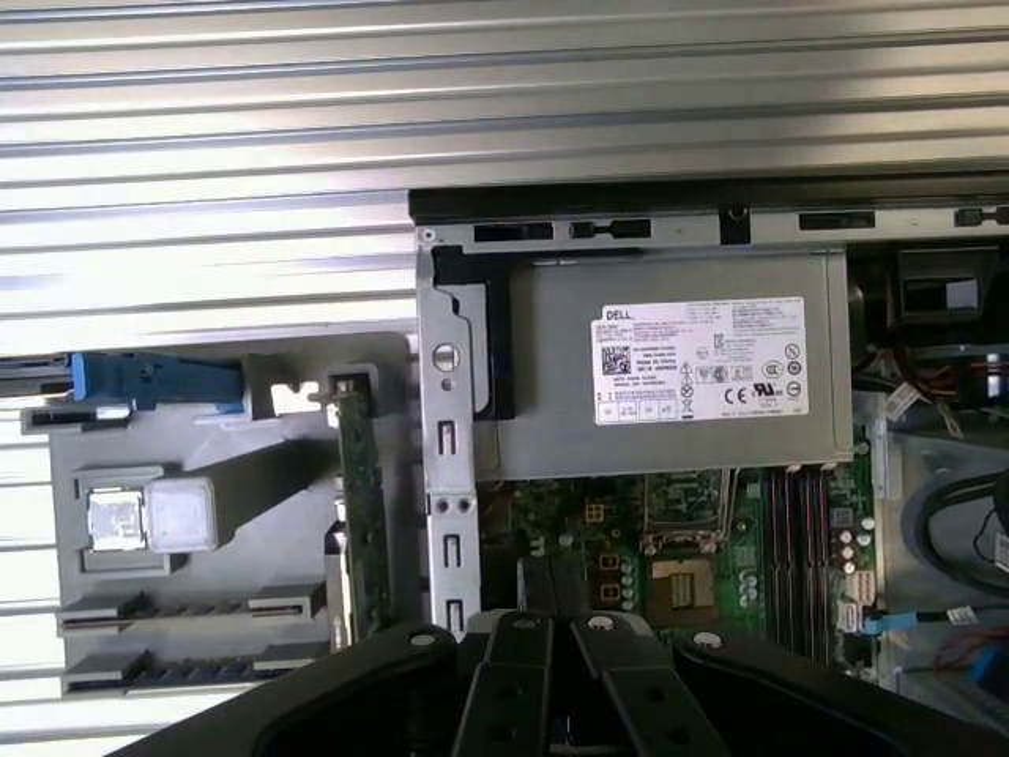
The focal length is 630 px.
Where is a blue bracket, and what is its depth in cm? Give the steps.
Position in the image: (142, 379)
Endpoints: (157, 404), (158, 354)
Size in the image = sqrt((158 - 157)^2 + (404 - 354)^2) = 50 px
Actual size ≈ 2.1 cm
Distance = focal length * actual size / size in the image = 630 * 2.1 / 50 = 26.5 cm
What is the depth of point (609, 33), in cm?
37.2
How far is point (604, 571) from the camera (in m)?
0.36
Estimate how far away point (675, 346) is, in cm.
22.3
